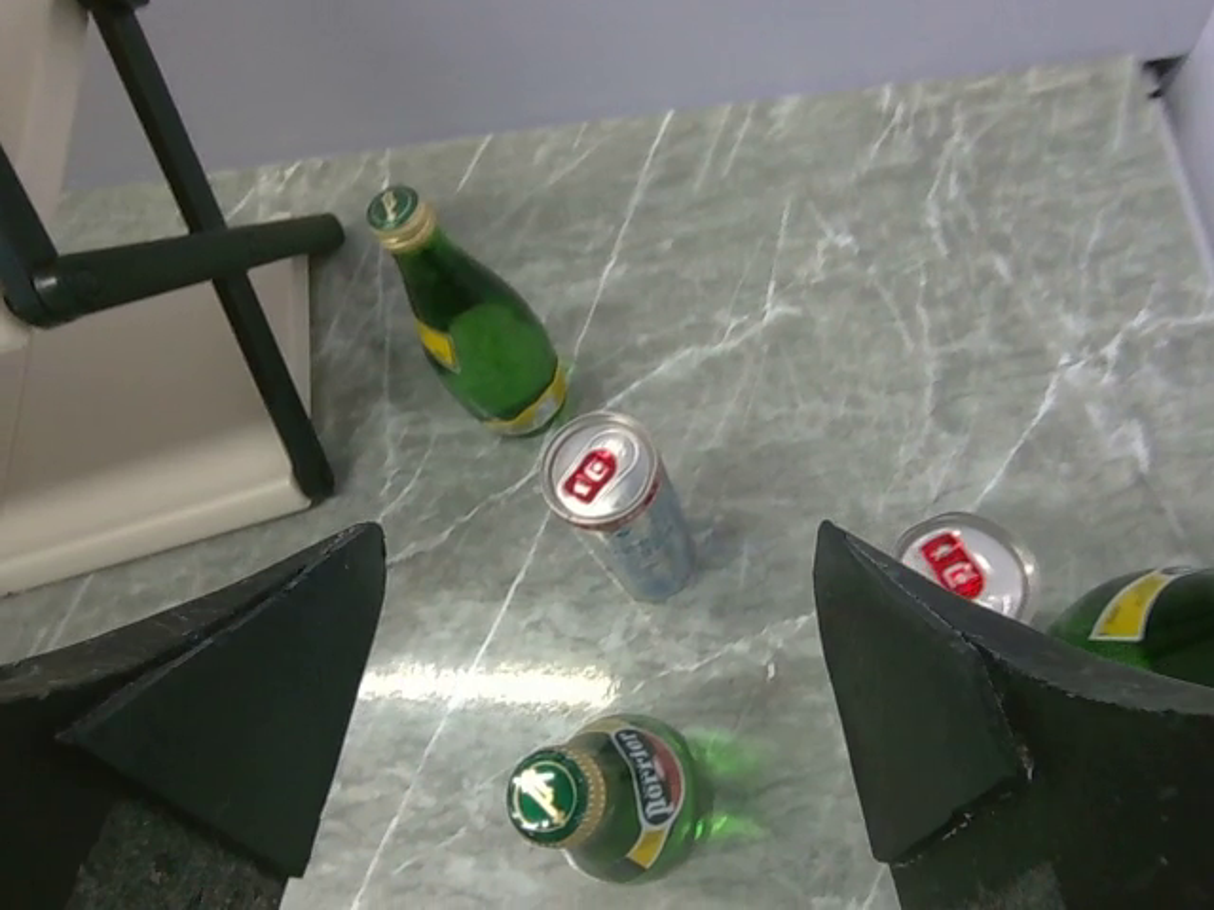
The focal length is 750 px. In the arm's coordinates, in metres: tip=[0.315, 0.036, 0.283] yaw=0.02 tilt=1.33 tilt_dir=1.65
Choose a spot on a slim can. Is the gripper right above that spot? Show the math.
Slim can: at (604, 482)
Where the gripper would land: (732, 709)
Error right in the image ≈ -0.036 m
Error up in the image ≈ 0.076 m
Image right, in the arm's axes = (cos(yaw), sin(yaw)) = (cos(0.02), sin(0.02)) = (1.000, 0.020)
Image up, in the arm's axes = (-sin(yaw), cos(yaw)) = (-0.020, 1.000)
Move = error right * image right + error up * image up = -0.036 * (1.000, 0.020) + 0.076 * (-0.020, 1.000) = (-0.038, 0.075) m
Goal = tip + move = (0.315, 0.036) + (-0.038, 0.075) = (0.277, 0.111) m
Length of the move = sqrt((-0.038)^2 + 0.075^2) = 0.084 m
Lined up (within 0.02 m)? 0.084 >= 0.02, so no
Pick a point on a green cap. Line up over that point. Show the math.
Green cap: at (554, 791)
Where the gripper would land: (732, 709)
Error right in the image ≈ -0.036 m
Error up in the image ≈ -0.043 m
Image right, in the arm's axes = (cos(yaw), sin(yaw)) = (cos(0.02), sin(0.02)) = (1.000, 0.020)
Image up, in the arm's axes = (-sin(yaw), cos(yaw)) = (-0.020, 1.000)
Move = error right * image right + error up * image up = -0.036 * (1.000, 0.020) + (-0.043) * (-0.020, 1.000) = (-0.035, -0.044) m
Goal = tip + move = (0.315, 0.036) + (-0.035, -0.044) = (0.280, -0.008) m
Length of the move = sqrt((-0.035)^2 + (-0.044)^2) = 0.056 m
Lined up to begin with (within 0.02 m)? 0.056 >= 0.02, so no
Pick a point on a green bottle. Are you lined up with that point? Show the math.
Green bottle: at (1148, 620)
Where the gripper would land: (732, 709)
Error right in the image ≈ 0.159 m
Error up in the image ≈ 0.013 m
Image right, in the arm's axes = (cos(yaw), sin(yaw)) = (cos(0.02), sin(0.02)) = (1.000, 0.020)
Image up, in the arm's axes = (-sin(yaw), cos(yaw)) = (-0.020, 1.000)
Move = error right * image right + error up * image up = 0.159 * (1.000, 0.020) + 0.013 * (-0.020, 1.000) = (0.159, 0.016) m
Goal = tip + move = (0.315, 0.036) + (0.159, 0.016) = (0.474, 0.052) m
Length of the move = sqrt(0.159^2 + 0.016^2) = 0.160 m
Lined up (within 0.02 m)? 0.160 >= 0.02, so no
